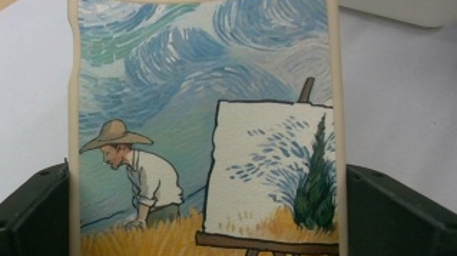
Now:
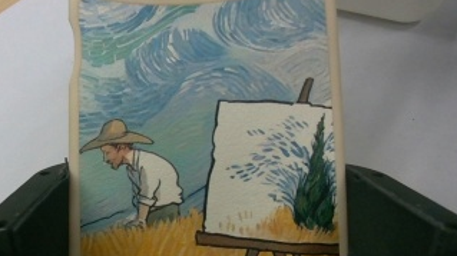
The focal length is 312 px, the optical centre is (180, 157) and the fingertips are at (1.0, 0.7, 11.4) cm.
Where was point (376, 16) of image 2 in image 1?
[398, 19]
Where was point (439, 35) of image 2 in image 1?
out of view
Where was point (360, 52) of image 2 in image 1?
[380, 55]
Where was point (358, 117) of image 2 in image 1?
[368, 120]
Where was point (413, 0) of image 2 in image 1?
[436, 4]
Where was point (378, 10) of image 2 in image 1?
[401, 14]
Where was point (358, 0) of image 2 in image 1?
[381, 2]
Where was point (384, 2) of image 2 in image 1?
[408, 5]
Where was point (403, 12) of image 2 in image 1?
[425, 15]
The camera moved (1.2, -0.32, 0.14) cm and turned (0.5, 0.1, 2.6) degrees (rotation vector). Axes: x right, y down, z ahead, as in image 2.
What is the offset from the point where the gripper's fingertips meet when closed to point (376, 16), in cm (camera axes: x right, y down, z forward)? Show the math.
Same point in image 1: (398, 19)
Lens distortion: small, but the point shifts too little to triangulate reliably
Estimated depth ≈ 24.1 cm
Right of the camera ≈ 15.3 cm
Down from the camera ≈ -11.1 cm
Offset = (right, down, depth) - fingertips = (15.3, -11.1, 24.1) - (1.0, 0.7, 11.4) = (14.3, -11.8, 12.7) cm
Between the fingers? no
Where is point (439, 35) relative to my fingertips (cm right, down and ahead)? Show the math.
Same point in image 1: out of view, so can't triangulate
Estimated depth ≈ 22.9 cm
Right of the camera ≈ 19.2 cm
Down from the camera ≈ -9.1 cm
Offset = (right, down, depth) - fingertips = (19.2, -9.1, 22.9) - (1.0, 0.7, 11.4) = (18.2, -9.8, 11.5) cm
Between the fingers? no
